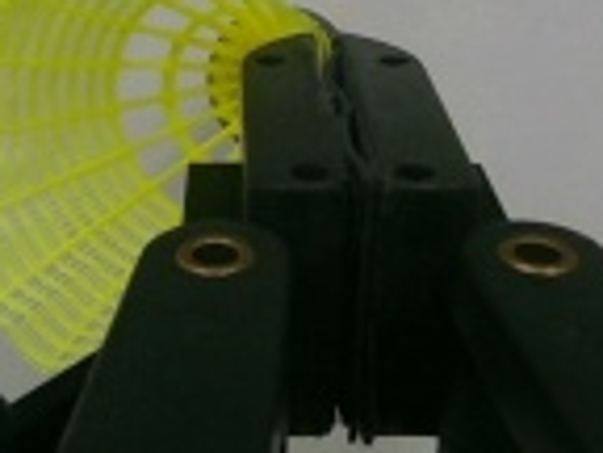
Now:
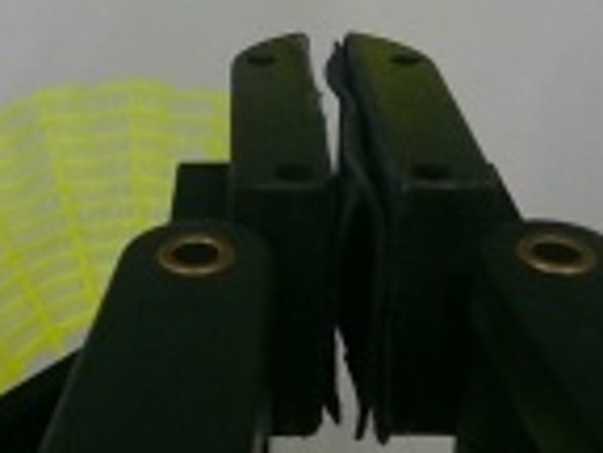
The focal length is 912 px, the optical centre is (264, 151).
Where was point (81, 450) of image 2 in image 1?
on the gripper
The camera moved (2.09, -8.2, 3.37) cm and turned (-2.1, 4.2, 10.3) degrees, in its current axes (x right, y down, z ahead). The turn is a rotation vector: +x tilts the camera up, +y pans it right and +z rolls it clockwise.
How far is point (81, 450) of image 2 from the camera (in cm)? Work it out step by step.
Match in image 1: it moves with the camera, so can't triangulate
Estimated depth ≈ 5.7 cm
